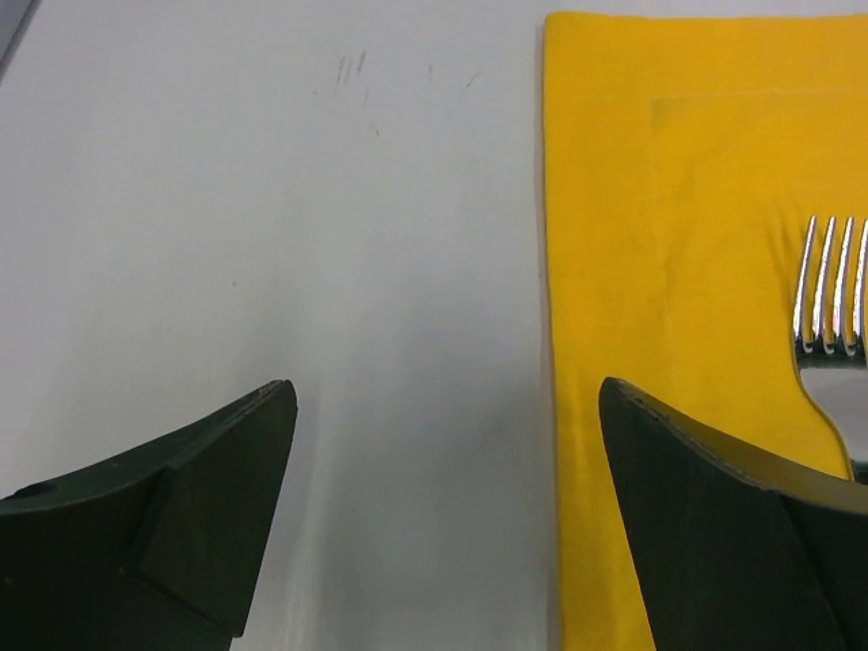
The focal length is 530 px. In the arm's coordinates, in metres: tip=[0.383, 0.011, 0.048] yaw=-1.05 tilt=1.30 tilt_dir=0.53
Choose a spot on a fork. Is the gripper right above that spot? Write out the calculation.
Fork: at (830, 345)
Spot straight below the gripper: (447, 423)
Offset right in the picture ≈ 0.132 m
Offset up in the picture ≈ 0.026 m
Picture right, in the arm's axes = (cos(yaw), sin(yaw)) = (cos(-1.05), sin(-1.05)) = (0.498, -0.867)
Picture up, in the arm's axes = (-sin(yaw), cos(yaw)) = (0.867, 0.498)
Move = offset right · picture right + offset up · picture up = 0.132 · (0.498, -0.867) + 0.026 · (0.867, 0.498) = (0.088, -0.101) m
Goal = tip + move = (0.383, 0.011) + (0.088, -0.101) = (0.471, -0.090) m
Length of the move = √(0.088² + (-0.101)²) = 0.134 m
Lined up (within 0.02 m)? 0.134 ≥ 0.02, so no
